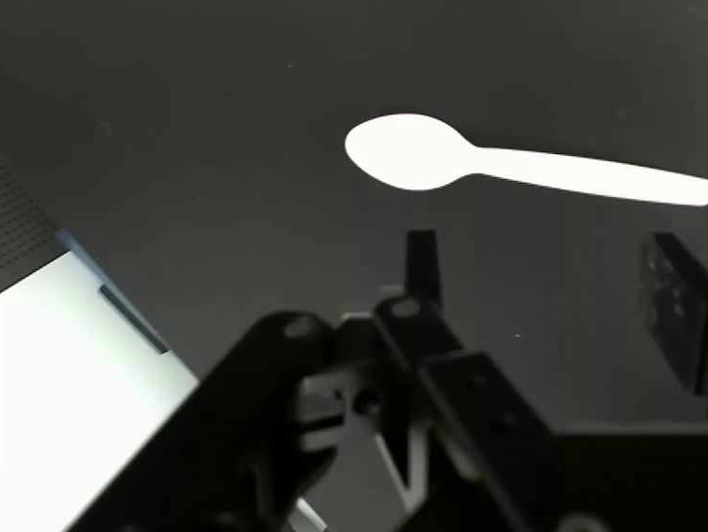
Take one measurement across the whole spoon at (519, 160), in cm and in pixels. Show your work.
True size: about 14.3 cm
Edges: (344, 147), (682, 173)
Size in pixels = sqrt((682 - 344)^2 + (173 - 147)^2) = 339 px
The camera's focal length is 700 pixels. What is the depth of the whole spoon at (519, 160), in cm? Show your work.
Distance = focal length * true size / size in pixels = 700 * 14.3 / 339 = 29.5 cm
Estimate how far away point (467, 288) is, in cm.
32.4
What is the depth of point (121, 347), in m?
0.83
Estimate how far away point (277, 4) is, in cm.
29.8
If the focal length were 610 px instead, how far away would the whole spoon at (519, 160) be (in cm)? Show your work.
Distance = focal length * true size / size in pixels = 610 * 14.3 / 339 = 25.7 cm
